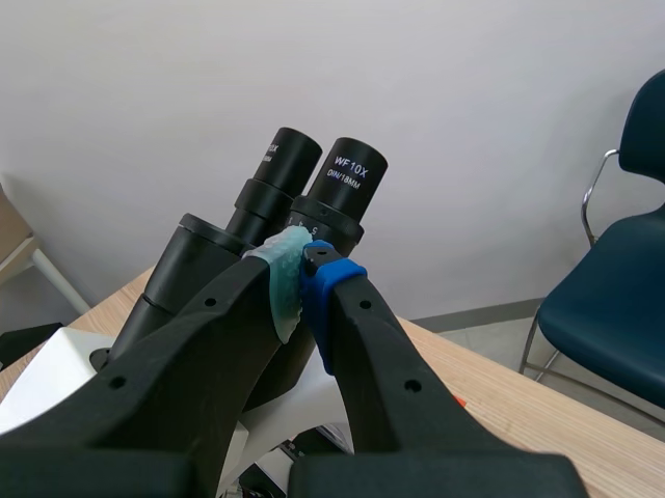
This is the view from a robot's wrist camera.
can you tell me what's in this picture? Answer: a black gripper with teal and blue tips is in front of a microscope with black eyepieces on a wooden table, with a dark blue chair off to the right and a plain pale wall behind.
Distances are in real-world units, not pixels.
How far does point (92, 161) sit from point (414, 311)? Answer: 106.7 cm
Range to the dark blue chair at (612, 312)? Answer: 81.7 cm
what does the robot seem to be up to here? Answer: it seems to be reaching toward the microscope, maybe to adjust or handle part of it, though the exact task isn't clear.
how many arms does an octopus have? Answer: an octopus has eight arms.
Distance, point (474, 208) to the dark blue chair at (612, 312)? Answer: 43.3 cm
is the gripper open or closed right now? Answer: it looks closed, with the two fingertips pressed together or nearly so.
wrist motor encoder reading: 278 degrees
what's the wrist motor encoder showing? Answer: it's showing 278 degrees.
